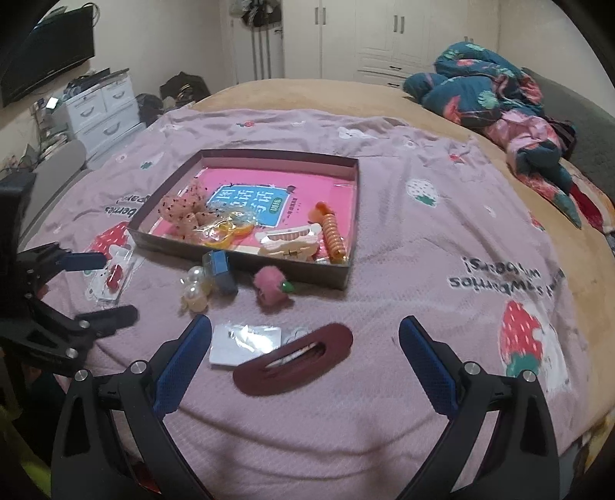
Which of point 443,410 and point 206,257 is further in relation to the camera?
point 206,257

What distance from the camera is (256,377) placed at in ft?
0.565

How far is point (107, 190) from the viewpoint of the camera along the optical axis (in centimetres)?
38.0

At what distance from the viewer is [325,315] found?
22.5cm

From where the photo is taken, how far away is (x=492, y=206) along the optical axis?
33.1 cm

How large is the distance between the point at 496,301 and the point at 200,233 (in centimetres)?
38.3

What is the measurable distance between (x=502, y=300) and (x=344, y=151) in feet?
1.266

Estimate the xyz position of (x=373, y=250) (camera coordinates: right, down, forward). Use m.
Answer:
(0.082, -0.003, 0.275)

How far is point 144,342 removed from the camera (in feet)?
0.626

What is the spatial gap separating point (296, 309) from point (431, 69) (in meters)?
2.794

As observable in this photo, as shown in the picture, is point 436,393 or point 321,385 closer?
point 436,393

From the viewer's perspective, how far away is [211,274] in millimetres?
217

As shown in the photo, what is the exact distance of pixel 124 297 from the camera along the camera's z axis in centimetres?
22.5

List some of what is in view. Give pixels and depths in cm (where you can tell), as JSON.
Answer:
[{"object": "pearl clip", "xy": [196, 289], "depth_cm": 21.2}, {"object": "earring card", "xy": [246, 342], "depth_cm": 19.5}, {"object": "pink pompom clip", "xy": [269, 289], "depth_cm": 21.5}, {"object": "orange spiral clip", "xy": [333, 233], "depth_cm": 27.5}, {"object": "shallow brown box", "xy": [352, 192]}, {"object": "maroon hair clip", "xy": [296, 360], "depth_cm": 17.9}]

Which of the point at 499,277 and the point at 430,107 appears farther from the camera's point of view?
the point at 430,107

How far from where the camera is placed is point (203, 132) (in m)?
0.536

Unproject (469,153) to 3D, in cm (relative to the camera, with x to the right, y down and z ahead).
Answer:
(44.7, -27.0, 48.3)

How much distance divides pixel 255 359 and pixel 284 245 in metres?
0.122
